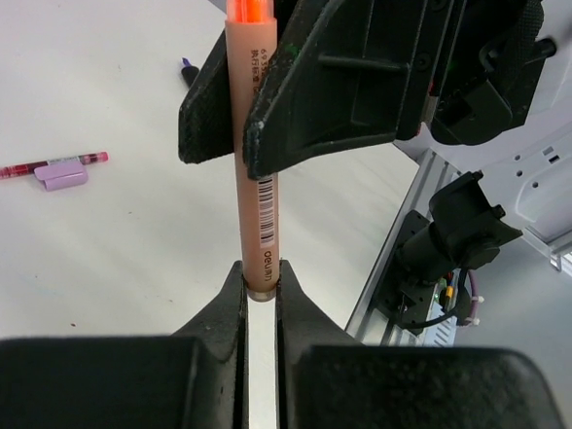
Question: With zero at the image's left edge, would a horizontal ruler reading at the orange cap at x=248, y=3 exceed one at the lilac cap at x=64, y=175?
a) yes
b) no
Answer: a

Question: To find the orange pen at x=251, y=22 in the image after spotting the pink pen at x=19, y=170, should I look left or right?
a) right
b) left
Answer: a

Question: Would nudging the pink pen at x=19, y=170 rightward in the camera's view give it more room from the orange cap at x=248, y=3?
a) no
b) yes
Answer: a

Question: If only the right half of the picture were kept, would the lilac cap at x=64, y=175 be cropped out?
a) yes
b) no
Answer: a

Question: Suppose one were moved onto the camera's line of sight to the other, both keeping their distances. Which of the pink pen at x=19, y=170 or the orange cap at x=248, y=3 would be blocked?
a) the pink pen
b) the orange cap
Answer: a

